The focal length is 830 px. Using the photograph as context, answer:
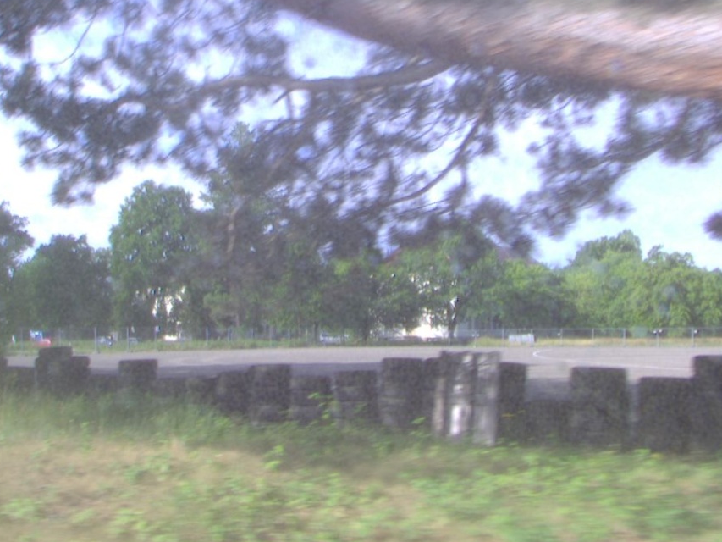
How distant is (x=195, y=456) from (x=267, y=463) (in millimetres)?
715

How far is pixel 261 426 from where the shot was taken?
38.0ft

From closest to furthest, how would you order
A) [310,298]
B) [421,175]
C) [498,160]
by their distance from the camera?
1. [421,175]
2. [310,298]
3. [498,160]

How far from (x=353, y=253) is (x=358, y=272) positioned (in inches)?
9.0

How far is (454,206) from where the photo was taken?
10.2 metres

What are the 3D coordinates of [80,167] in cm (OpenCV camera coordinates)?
(-342, -122, 1004)

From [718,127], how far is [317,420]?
598 centimetres

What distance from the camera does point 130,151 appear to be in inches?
417

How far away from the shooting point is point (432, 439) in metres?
9.26

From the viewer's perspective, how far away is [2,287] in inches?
562

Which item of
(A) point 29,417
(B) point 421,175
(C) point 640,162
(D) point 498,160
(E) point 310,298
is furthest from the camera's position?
(A) point 29,417

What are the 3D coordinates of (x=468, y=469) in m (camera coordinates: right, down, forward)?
(0.95, 1.70, 7.37)

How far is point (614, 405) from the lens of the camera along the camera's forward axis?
9.89 metres

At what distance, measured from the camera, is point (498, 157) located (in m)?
10.9

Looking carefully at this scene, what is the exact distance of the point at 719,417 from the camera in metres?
9.23

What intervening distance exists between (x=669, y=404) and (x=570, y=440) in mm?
1259

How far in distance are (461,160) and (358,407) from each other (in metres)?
3.83

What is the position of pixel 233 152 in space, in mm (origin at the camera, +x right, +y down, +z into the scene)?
(-1569, -1378, 10154)

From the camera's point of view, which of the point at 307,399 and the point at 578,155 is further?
the point at 307,399

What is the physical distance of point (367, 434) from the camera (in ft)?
36.7

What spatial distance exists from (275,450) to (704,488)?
4.04 meters

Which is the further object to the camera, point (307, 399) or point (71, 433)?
point (307, 399)

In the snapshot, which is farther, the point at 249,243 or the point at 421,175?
the point at 249,243
